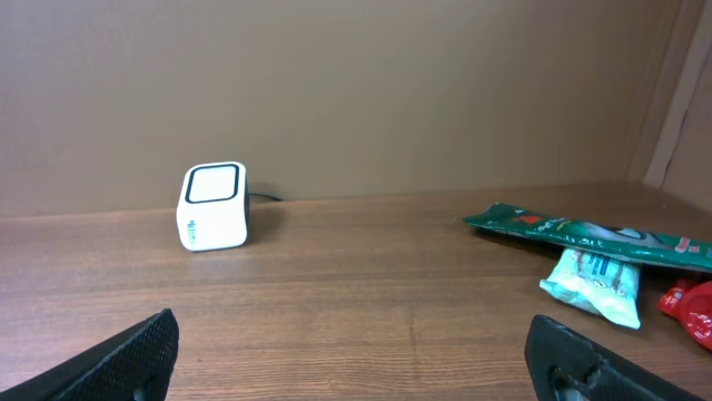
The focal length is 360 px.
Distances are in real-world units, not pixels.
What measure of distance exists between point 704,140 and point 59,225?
3.380 feet

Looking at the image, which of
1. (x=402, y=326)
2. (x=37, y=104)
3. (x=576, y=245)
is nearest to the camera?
(x=402, y=326)

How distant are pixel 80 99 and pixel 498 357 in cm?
67.1

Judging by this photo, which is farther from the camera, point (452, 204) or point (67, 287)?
point (452, 204)

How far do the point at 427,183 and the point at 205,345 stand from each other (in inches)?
17.19

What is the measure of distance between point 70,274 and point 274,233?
0.264m

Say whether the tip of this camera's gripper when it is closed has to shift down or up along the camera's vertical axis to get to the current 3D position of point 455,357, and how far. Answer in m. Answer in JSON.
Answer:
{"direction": "down", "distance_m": 0.105}

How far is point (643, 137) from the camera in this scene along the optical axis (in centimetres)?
61.6

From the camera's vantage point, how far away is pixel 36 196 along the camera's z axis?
0.622m

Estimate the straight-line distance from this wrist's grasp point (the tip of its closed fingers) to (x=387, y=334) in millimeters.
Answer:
273

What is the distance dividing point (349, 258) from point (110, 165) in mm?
447

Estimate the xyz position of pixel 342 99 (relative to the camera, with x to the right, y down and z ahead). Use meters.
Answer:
(-0.017, -0.158, 0.572)

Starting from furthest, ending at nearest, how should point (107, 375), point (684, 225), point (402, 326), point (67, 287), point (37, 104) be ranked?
point (37, 104)
point (684, 225)
point (67, 287)
point (402, 326)
point (107, 375)

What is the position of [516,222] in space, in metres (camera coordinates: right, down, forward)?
(0.223, 0.031, 0.488)

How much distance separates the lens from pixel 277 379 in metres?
0.307

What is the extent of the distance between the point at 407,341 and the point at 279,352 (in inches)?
4.71

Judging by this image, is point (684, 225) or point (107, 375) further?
point (684, 225)

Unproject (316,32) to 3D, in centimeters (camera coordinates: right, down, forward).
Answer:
(-5.3, -24.5, 53.0)

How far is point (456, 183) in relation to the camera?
0.641m

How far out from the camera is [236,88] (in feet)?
1.834

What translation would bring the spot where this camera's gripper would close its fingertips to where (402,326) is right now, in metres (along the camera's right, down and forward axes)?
(0.049, 0.091, 0.262)

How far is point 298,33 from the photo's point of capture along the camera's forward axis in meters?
0.530

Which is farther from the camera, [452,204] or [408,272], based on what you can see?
[452,204]

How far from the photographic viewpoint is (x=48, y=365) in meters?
0.330

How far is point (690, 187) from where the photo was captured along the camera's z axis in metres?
0.569

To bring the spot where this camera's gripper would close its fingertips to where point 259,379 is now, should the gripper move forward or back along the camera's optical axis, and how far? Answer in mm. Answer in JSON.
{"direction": "forward", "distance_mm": 213}

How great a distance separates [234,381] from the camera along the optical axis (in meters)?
0.306
